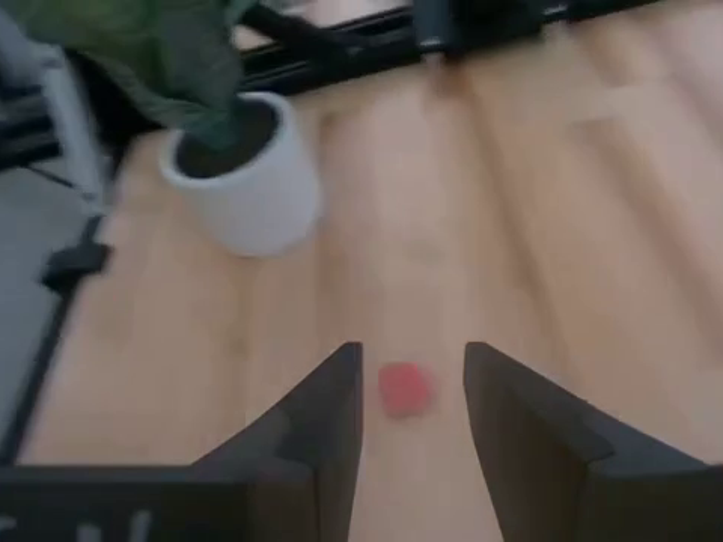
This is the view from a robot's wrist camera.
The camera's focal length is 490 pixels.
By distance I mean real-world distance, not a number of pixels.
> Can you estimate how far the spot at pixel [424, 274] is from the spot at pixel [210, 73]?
Around 17.1 centimeters.
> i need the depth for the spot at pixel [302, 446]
The camera is 6.1 centimeters from the spot at pixel [302, 446].
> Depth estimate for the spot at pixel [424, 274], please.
It's 31.4 centimeters away.
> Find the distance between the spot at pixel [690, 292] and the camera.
Estimated at 26.2 centimeters.
